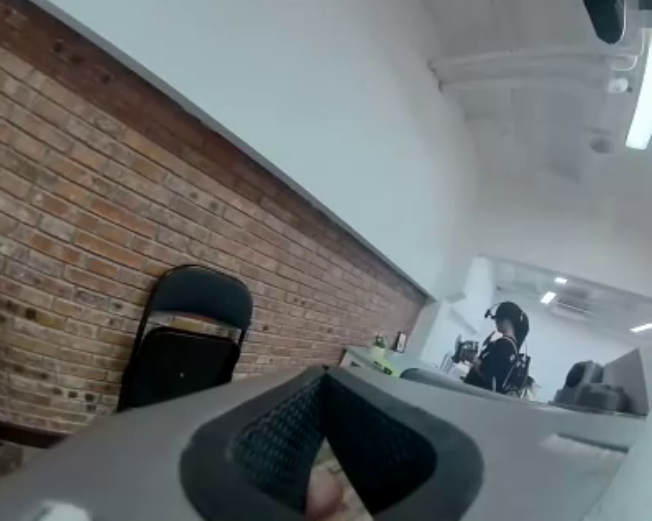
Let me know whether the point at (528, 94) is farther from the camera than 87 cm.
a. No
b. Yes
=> b.
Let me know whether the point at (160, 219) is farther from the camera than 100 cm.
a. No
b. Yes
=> a.
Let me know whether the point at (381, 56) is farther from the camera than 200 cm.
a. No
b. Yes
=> a.
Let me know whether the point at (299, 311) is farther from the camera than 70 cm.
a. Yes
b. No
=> a.
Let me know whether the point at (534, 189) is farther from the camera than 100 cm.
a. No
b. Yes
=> b.
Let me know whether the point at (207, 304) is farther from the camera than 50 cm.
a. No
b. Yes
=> b.
